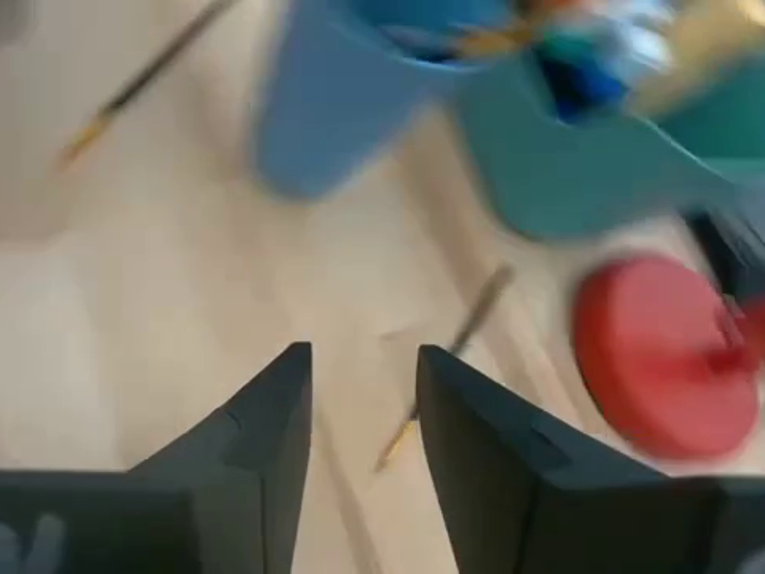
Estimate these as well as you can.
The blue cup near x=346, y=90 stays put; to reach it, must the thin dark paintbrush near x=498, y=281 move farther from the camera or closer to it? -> closer
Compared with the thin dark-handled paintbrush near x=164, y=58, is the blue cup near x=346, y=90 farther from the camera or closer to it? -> closer
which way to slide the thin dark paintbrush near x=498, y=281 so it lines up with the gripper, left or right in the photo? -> left
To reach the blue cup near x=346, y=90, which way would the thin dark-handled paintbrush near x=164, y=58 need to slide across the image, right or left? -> right
